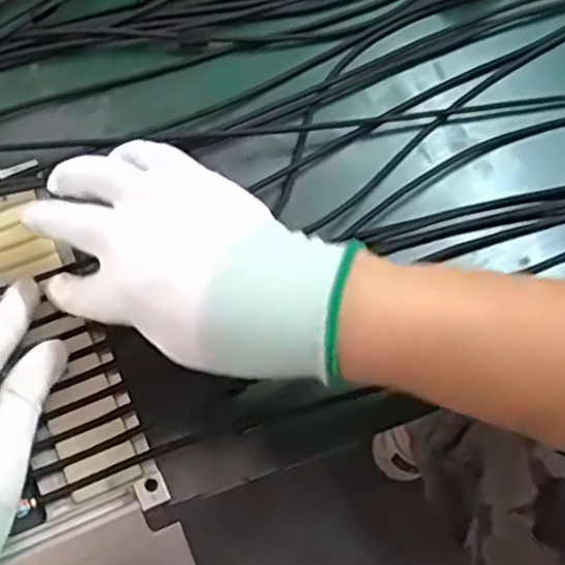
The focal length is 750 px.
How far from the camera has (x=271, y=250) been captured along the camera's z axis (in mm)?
328

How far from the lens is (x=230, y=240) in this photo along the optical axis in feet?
1.07

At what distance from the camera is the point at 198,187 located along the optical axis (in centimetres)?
34.0

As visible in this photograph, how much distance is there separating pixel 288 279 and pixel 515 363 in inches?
3.93

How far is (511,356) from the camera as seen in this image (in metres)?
0.33

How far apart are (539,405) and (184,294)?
0.15 meters

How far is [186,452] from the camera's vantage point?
367 mm

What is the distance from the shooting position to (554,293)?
0.33 meters

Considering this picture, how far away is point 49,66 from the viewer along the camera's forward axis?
0.44m

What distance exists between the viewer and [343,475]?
91.4 centimetres

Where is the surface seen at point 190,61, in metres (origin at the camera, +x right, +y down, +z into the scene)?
(-0.058, -0.137, 0.452)

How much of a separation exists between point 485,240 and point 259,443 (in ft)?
0.60

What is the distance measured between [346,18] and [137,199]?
0.23 metres

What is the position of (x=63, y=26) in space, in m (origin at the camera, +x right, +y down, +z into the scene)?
(-0.140, -0.163, 0.452)

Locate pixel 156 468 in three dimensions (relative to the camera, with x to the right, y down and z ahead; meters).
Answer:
(-0.062, 0.088, 0.360)

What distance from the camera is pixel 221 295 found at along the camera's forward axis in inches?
12.36

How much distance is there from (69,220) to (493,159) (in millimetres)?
258
